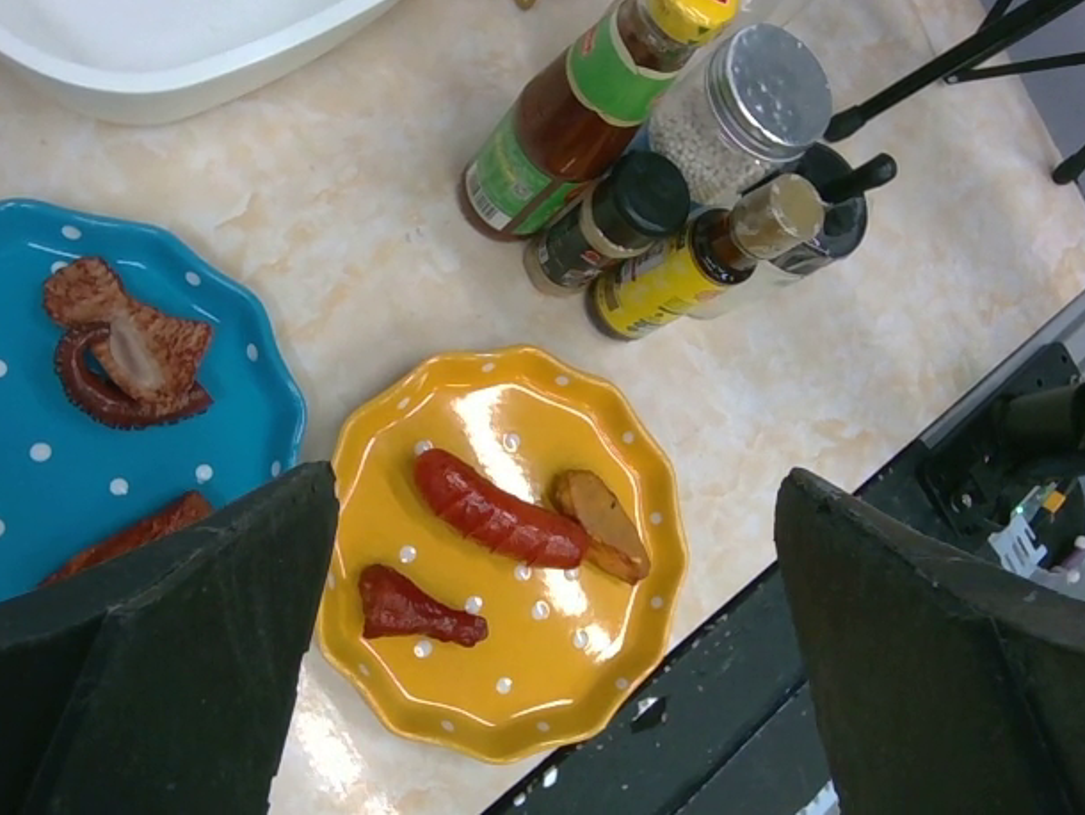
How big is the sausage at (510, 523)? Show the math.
Physical size ≈ 9.1 cm
Opposite edges: (415, 471), (580, 562)
Size in the image = sqrt((580 - 415)^2 + (562 - 471)^2) = 188 px
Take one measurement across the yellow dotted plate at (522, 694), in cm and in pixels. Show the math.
Physical size ≈ 19.6 cm
Opposite edges: (485, 759), (525, 348)
Size in the image = sqrt((525 - 485)^2 + (759 - 348)^2) = 413 px
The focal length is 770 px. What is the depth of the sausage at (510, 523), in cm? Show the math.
Depth = focal length * physical size / size in the image = 770 * 9.1 / 188 = 37.3 cm
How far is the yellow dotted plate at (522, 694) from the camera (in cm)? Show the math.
Depth = focal length * physical size / size in the image = 770 * 19.6 / 413 = 36.5 cm
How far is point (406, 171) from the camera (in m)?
0.41
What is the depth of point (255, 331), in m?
0.34
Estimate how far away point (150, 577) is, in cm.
8.9
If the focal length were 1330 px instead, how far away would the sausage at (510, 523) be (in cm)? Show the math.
Depth = focal length * physical size / size in the image = 1330 * 9.1 / 188 = 64.4 cm
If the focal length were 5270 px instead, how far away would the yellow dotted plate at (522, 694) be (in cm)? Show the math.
Depth = focal length * physical size / size in the image = 5270 * 19.6 / 413 = 250.1 cm
